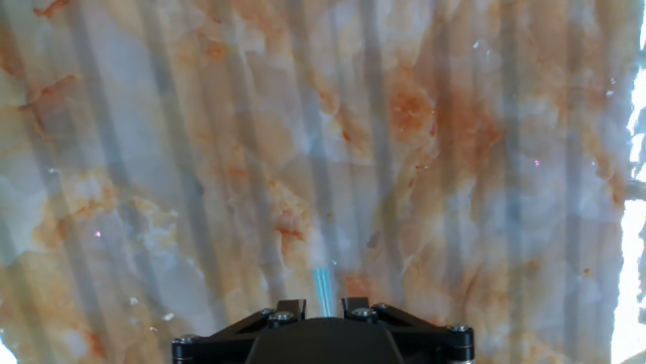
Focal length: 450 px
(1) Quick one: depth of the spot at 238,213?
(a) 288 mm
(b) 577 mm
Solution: a
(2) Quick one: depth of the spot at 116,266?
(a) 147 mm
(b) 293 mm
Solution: b
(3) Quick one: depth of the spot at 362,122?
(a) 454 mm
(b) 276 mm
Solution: b
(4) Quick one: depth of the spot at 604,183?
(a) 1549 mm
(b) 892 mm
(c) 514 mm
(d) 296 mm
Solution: d
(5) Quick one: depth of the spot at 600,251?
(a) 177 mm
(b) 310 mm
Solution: b
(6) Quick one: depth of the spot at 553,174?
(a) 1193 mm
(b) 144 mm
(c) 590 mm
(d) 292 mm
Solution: d
